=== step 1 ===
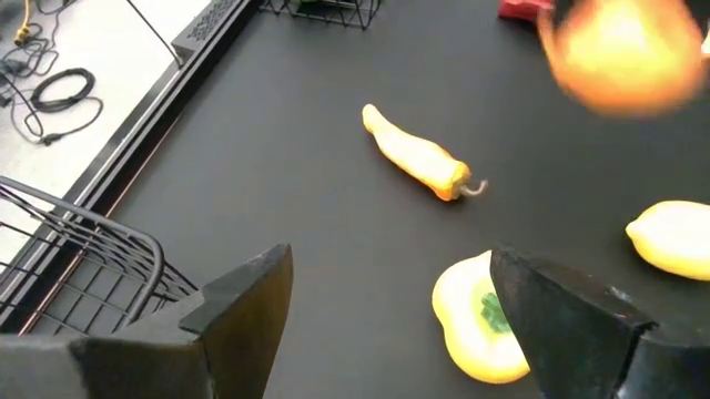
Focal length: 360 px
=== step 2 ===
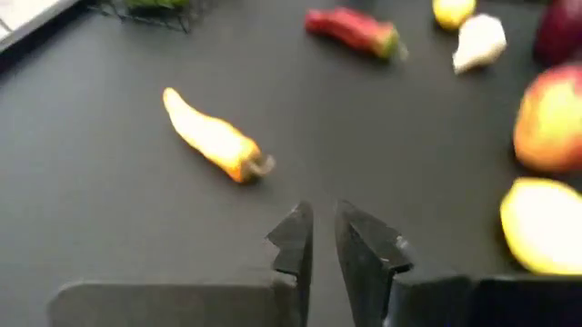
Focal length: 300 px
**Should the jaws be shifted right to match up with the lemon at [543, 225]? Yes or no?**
Yes

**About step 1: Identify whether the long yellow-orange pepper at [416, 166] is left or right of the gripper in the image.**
Right

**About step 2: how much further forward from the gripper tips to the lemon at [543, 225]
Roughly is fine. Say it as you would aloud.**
Seventy-eight millimetres

